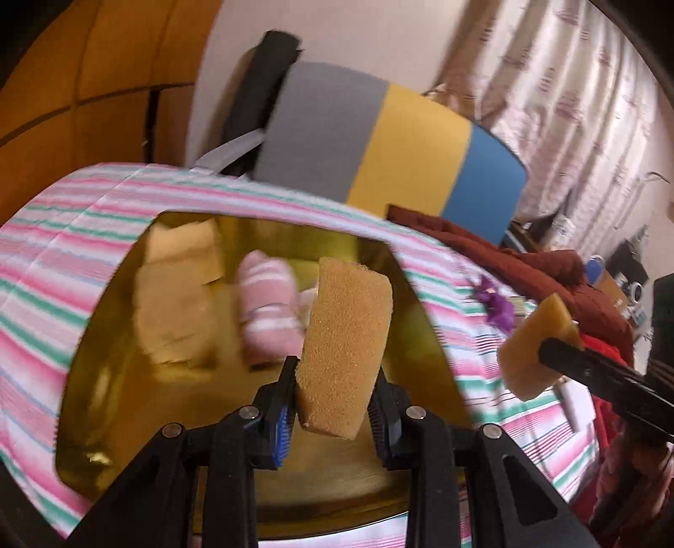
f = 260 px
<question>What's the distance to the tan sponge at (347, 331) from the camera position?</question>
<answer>9.1 cm.</answer>
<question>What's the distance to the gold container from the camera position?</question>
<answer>14.8 cm.</answer>
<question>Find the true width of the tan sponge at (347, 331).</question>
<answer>2.8 cm.</answer>
